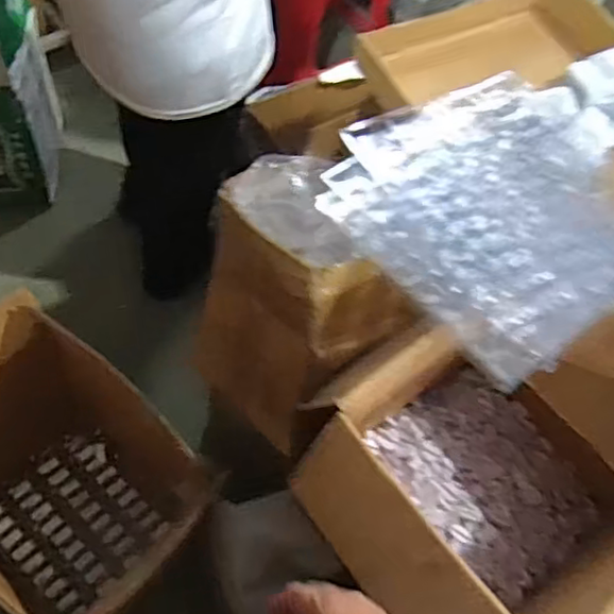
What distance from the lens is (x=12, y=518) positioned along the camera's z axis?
1.16 meters

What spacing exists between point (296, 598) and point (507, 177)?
0.52m

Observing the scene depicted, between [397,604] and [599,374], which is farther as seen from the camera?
[599,374]

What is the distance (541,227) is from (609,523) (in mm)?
442

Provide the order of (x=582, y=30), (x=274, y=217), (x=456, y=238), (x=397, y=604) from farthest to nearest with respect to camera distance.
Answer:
(x=582, y=30), (x=274, y=217), (x=456, y=238), (x=397, y=604)

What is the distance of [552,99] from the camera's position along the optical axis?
986 millimetres

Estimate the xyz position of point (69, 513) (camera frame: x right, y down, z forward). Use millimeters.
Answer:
(-419, 363, 1189)

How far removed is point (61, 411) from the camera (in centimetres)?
126.9

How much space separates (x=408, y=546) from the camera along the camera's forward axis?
2.171ft

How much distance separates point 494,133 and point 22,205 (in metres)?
1.11

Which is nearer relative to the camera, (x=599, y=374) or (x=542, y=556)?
(x=599, y=374)

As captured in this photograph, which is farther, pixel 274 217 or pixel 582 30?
pixel 582 30

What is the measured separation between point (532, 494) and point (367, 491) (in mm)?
383

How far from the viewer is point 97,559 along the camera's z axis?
1.17 meters

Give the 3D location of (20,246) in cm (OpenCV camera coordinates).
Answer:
(-74.2, -15.6, 172.7)

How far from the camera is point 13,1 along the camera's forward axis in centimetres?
133.4

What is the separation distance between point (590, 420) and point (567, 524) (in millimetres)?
214

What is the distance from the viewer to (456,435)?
97.7cm

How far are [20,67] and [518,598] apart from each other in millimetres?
1245

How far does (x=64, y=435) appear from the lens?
1.27 m

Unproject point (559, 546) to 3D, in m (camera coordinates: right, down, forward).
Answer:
(0.329, 0.315, 0.949)

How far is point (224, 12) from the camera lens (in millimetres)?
904

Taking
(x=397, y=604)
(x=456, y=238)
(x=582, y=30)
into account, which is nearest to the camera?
(x=397, y=604)
